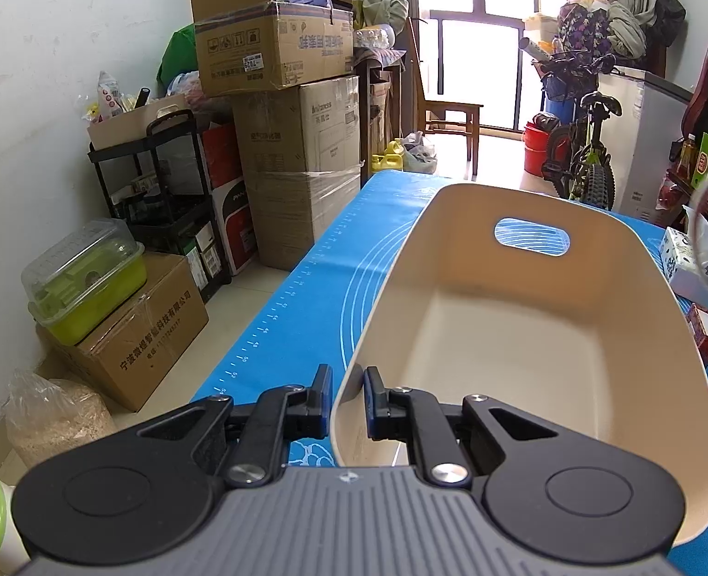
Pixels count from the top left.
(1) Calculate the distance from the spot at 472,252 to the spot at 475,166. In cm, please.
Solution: It comes to 173.4 cm.
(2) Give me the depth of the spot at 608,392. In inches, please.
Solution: 9.0 in, roughly.
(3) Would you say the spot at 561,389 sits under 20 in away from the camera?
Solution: Yes.
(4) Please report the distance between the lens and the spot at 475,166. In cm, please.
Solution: 182.6 cm, roughly.
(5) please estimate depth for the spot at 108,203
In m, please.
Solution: It's roughly 0.853 m from the lens.
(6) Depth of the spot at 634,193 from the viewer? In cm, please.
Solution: 109.2 cm.
